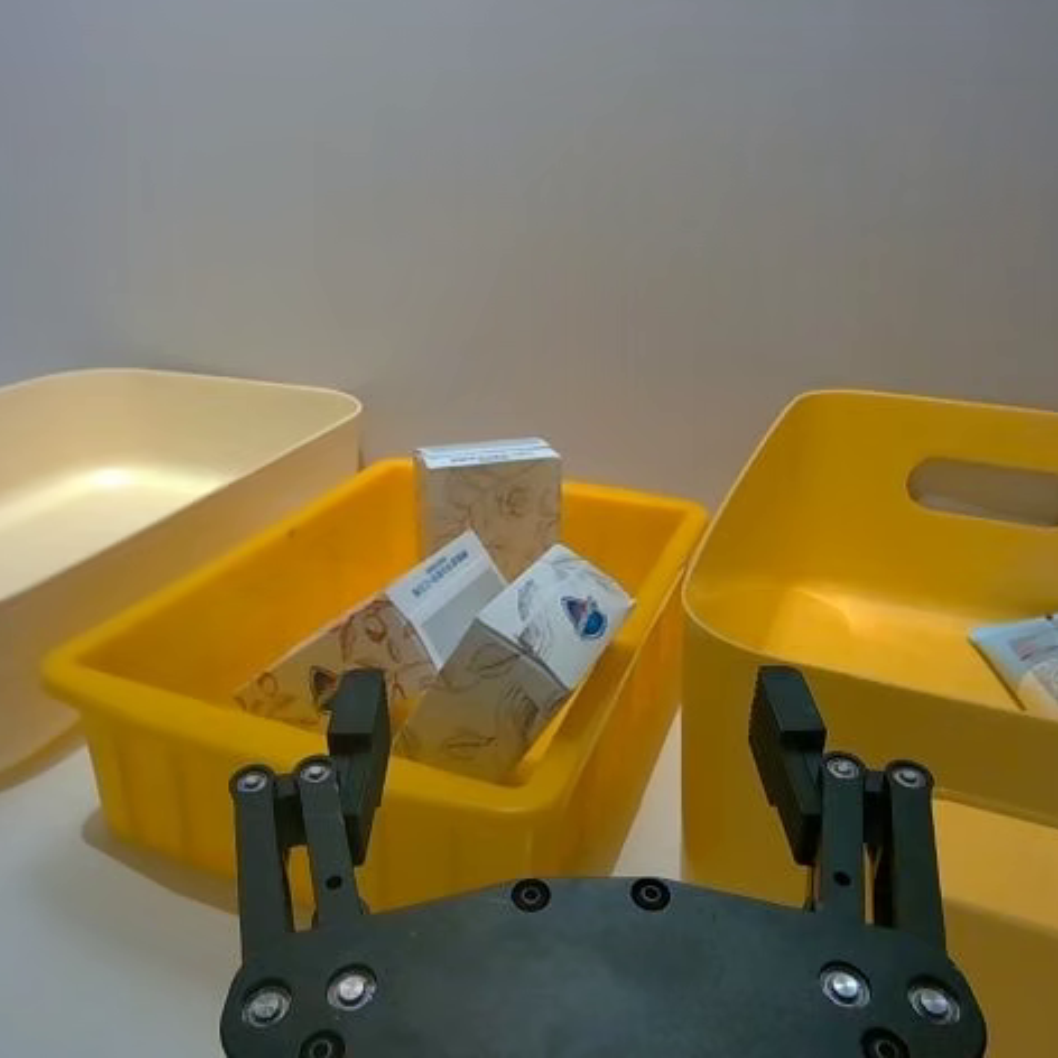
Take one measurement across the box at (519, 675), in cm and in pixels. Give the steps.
True size ≈ 3.3 cm
Opposite edges: (466, 637), (562, 706)
Size in the image = sqrt((562 - 466)^2 + (706 - 637)^2) = 118 px
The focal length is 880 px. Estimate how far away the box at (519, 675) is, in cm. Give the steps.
Depth = focal length * true size / size in the image = 880 * 3.3 / 118 = 24.6 cm
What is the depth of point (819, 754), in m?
0.15
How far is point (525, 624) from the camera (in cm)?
25.3
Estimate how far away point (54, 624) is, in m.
0.33
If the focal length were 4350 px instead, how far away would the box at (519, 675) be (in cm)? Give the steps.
Depth = focal length * true size / size in the image = 4350 * 3.3 / 118 = 121.7 cm
